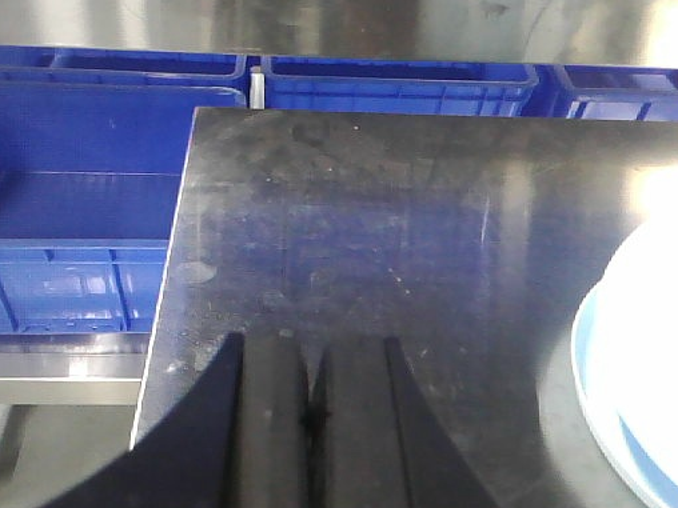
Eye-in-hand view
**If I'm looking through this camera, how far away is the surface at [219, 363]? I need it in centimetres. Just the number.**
10.6

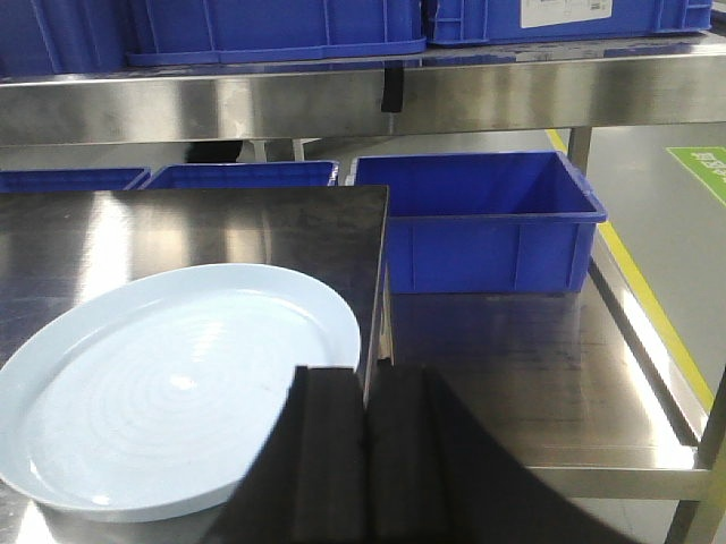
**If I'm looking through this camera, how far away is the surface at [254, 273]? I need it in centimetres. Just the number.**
36.7

